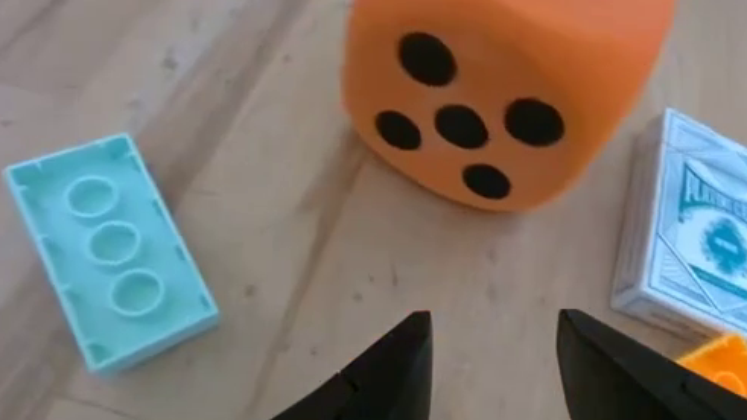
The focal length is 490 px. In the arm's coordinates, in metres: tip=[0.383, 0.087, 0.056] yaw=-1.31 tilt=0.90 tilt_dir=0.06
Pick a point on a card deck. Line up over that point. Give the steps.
Card deck: pixel (709, 242)
Spot straight below the gripper: (437, 384)
Gap right in the picture ≈ 0.099 m
Gap up in the picture ≈ 0.053 m
Picture right, in the arm's axes = (cos(yaw), sin(yaw)) = (cos(-1.31), sin(-1.31)) = (0.258, -0.966)
Picture up, in the arm's axes = (-sin(yaw), cos(yaw)) = (0.966, 0.258)
Move = gap right × picture right + gap up × picture up = 0.099 × (0.258, -0.966) + 0.053 × (0.966, 0.258) = (0.077, -0.082) m
Goal = tip + move = (0.383, 0.087) + (0.077, -0.082) = (0.460, 0.005) m
Length of the move = √(0.077² + (-0.082)²) = 0.112 m
Already lined up (within 0.02 m)? 0.112 ≥ 0.02, so no
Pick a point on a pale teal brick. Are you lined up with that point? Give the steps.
Pale teal brick: pixel (108, 265)
Spot straight below the gripper: (437, 384)
Gap right in the picture ≈ -0.095 m
Gap up in the picture ≈ 0.021 m
Picture right, in the arm's axes = (cos(yaw), sin(yaw)) = (cos(-1.31), sin(-1.31)) = (0.258, -0.966)
Picture up, in the arm's axes = (-sin(yaw), cos(yaw)) = (0.966, 0.258)
Move = gap right × picture right + gap up × picture up = -0.095 × (0.258, -0.966) + 0.021 × (0.966, 0.258) = (-0.004, 0.097) m
Goal = tip + move = (0.383, 0.087) + (-0.004, 0.097) = (0.379, 0.184) m
Length of the move = √((-0.004)² + 0.097²) = 0.097 m
Lined up (within 0.02 m)? 0.097 ≥ 0.02, so no
